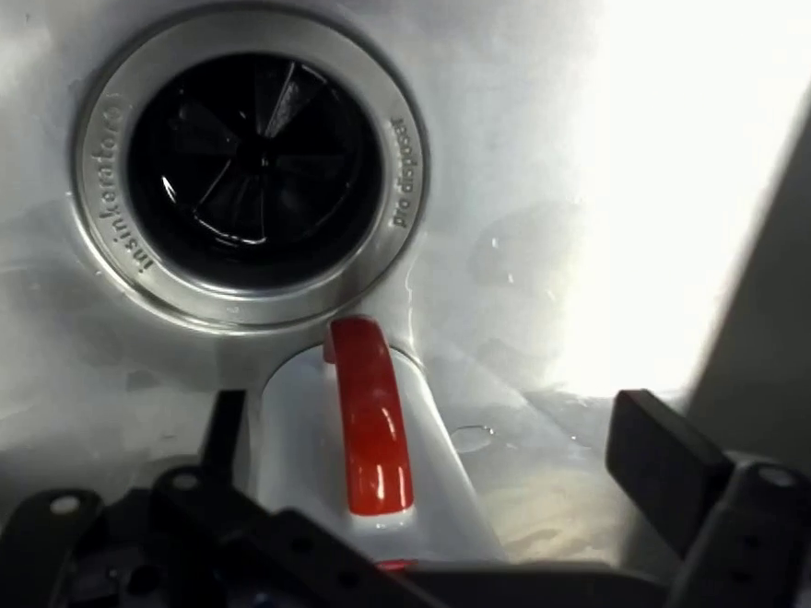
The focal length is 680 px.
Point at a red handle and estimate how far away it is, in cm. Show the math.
Position in the image: (375, 424)
Edge pixels: (342, 419), (402, 410)
Size in the image = sqrt((402 - 342)^2 + (419 - 410)^2) = 61 px
Actual size ≈ 1.6 cm
Distance from the camera = focal length * actual size / size in the image = 680 * 1.6 / 61 = 17.8 cm
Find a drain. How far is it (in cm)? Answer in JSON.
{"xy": [255, 165], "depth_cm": 24.4}
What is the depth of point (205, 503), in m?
0.109
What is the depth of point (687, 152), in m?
0.226
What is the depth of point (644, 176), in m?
0.231
